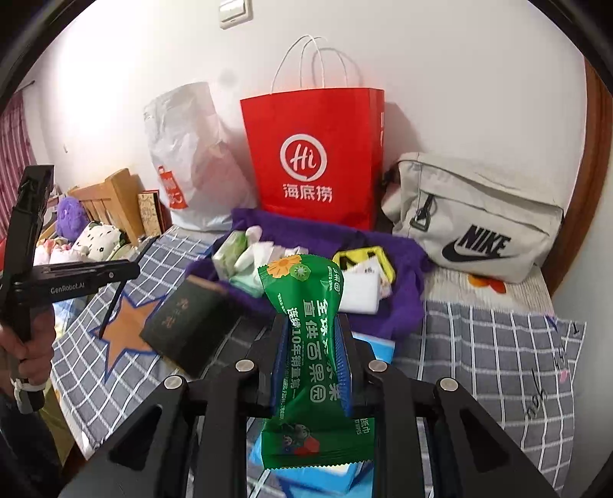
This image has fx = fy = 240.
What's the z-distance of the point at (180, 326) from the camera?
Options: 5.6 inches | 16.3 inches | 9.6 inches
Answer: 9.6 inches
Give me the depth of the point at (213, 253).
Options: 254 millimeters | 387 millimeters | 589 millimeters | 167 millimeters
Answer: 387 millimeters
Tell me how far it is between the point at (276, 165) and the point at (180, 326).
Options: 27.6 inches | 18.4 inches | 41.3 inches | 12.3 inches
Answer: 12.3 inches
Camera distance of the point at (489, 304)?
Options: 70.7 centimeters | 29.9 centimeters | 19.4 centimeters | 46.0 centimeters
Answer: 29.9 centimeters
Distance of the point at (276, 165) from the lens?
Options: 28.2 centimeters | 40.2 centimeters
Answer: 40.2 centimeters
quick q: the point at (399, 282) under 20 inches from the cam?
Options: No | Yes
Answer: Yes
